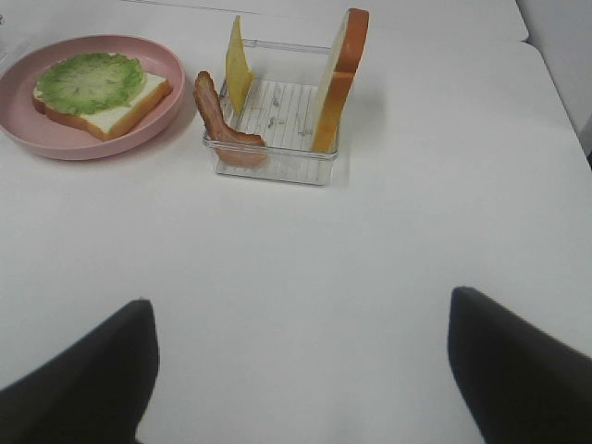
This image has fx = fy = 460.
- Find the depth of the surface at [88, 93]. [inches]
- about 20.2 inches
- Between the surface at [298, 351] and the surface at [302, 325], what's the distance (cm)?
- about 2.2 centimetres
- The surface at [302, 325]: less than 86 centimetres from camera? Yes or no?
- yes
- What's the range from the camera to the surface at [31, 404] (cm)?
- about 7.3 centimetres
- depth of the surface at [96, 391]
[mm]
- about 87 millimetres
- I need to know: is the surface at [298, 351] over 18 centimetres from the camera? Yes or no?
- yes
